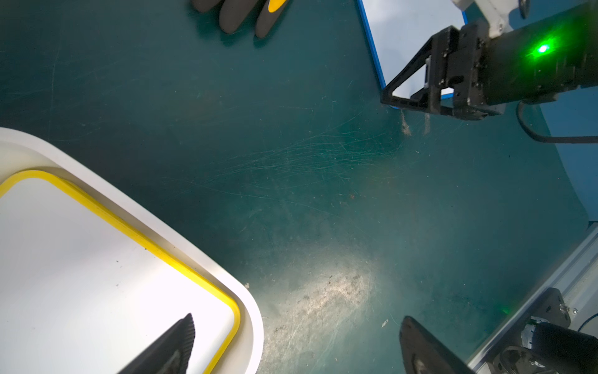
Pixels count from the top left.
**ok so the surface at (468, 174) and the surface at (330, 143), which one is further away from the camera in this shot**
surface at (468, 174)

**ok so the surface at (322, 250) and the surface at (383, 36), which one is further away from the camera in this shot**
surface at (383, 36)

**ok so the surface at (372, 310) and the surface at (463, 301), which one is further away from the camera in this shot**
surface at (463, 301)

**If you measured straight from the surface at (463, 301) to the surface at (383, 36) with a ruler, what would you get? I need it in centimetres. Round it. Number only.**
39

